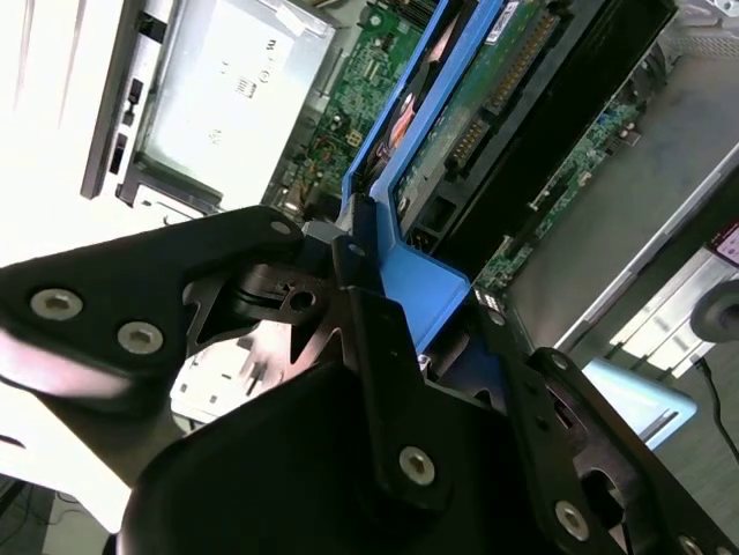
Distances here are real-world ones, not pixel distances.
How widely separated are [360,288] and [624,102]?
391 mm

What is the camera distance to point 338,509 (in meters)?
0.06

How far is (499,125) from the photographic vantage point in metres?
0.12

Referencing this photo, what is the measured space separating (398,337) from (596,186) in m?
0.39

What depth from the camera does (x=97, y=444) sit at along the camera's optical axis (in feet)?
0.21

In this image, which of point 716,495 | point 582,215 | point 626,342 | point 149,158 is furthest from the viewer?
point 716,495

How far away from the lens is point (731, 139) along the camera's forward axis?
274 millimetres

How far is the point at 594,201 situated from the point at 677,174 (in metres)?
0.09

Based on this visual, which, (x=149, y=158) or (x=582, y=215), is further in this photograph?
(x=582, y=215)

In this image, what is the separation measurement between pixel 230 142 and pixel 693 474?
2422 mm

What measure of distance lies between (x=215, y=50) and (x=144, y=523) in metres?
0.26

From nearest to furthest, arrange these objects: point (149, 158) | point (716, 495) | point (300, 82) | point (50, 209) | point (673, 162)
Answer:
1. point (300, 82)
2. point (149, 158)
3. point (673, 162)
4. point (50, 209)
5. point (716, 495)

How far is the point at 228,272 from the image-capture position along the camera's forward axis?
9.5 centimetres

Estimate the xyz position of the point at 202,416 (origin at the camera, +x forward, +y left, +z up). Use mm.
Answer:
(606, 221, -189)

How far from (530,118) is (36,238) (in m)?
0.55

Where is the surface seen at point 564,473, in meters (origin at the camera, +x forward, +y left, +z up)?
(0.078, -0.034, -0.034)

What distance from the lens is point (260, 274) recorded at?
103 mm

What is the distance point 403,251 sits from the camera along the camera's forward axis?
122 millimetres

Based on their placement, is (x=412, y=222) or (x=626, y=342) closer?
(x=412, y=222)

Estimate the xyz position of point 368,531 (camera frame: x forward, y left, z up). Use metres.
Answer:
(0.061, 0.000, -0.034)

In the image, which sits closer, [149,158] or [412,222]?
[412,222]

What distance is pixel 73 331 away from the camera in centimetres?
6.4

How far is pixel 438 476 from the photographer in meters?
0.07
